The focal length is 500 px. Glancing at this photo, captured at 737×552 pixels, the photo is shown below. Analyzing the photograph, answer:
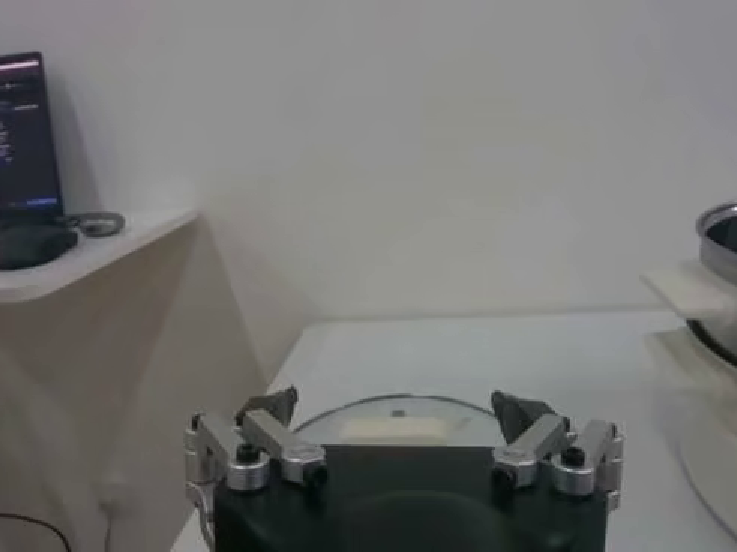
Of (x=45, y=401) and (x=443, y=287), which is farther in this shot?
(x=45, y=401)

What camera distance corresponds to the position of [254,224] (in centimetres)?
80.8

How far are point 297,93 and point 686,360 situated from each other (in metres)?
0.604

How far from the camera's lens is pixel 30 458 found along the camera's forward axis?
109.8cm

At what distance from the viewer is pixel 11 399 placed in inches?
41.34

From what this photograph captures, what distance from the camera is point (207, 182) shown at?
2.625ft

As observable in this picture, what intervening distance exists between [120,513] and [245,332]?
0.590 meters

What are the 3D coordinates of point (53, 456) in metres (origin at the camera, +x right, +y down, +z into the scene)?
(-0.691, 0.396, 1.082)

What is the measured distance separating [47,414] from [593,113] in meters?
1.176

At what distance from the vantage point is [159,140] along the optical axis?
0.793m

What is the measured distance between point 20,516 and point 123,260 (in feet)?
2.536

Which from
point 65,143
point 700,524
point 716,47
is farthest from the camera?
point 65,143

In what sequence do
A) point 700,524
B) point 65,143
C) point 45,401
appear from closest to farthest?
point 700,524
point 65,143
point 45,401

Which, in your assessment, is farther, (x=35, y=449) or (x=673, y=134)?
(x=35, y=449)

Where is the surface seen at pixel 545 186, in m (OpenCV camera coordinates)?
(0.256, -0.129, 0.709)

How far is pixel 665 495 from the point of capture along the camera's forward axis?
0.412 m

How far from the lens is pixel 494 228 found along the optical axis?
740 millimetres

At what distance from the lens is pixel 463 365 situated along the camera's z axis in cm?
64.3

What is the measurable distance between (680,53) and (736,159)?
0.163 m

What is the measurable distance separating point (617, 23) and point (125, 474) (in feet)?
3.965

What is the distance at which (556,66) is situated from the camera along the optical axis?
2.165 feet

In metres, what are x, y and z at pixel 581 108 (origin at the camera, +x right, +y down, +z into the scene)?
(0.293, -0.229, 0.670)
